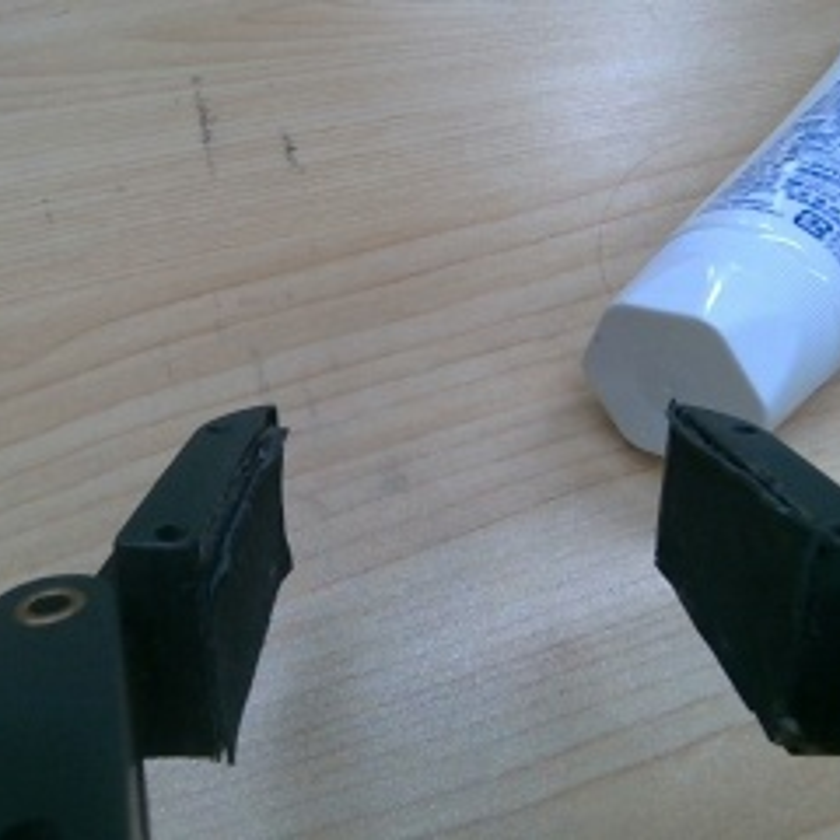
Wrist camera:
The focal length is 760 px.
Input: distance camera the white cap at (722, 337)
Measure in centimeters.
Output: 12.2 centimeters
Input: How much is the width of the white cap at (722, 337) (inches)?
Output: 1.8 inches
